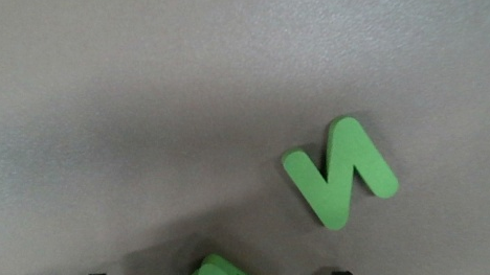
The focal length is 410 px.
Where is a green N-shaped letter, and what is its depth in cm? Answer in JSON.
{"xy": [353, 153], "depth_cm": 13.8}
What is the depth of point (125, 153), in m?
0.149
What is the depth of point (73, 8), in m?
0.143
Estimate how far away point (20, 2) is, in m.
0.144
